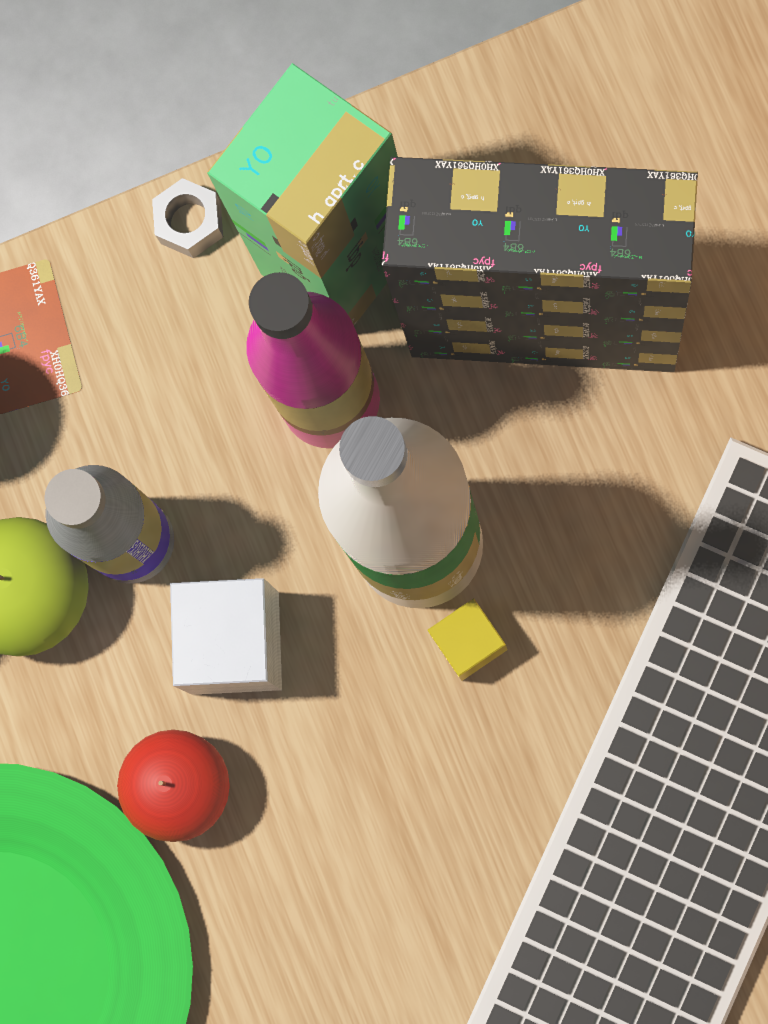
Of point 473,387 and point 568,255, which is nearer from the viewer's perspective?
point 568,255

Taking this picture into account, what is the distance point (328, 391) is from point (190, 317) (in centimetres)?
18.8

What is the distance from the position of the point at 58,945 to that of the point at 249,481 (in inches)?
11.53

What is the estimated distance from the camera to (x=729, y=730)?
125.8cm

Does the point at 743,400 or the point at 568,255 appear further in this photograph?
the point at 743,400

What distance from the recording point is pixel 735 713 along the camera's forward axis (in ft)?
4.140

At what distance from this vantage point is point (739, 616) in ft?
4.170

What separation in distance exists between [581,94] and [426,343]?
190 mm

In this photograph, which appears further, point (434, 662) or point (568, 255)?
point (434, 662)

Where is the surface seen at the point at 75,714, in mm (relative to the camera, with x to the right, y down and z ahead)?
(-182, 120, 1310)

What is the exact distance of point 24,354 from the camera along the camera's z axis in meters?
1.347

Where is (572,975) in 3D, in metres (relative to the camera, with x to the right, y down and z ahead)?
(0.106, 0.260, 1.244)

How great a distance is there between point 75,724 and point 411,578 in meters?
0.256

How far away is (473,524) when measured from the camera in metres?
1.193

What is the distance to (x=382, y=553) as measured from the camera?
111.0 centimetres

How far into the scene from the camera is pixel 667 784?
49.58 inches

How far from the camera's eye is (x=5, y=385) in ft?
4.412
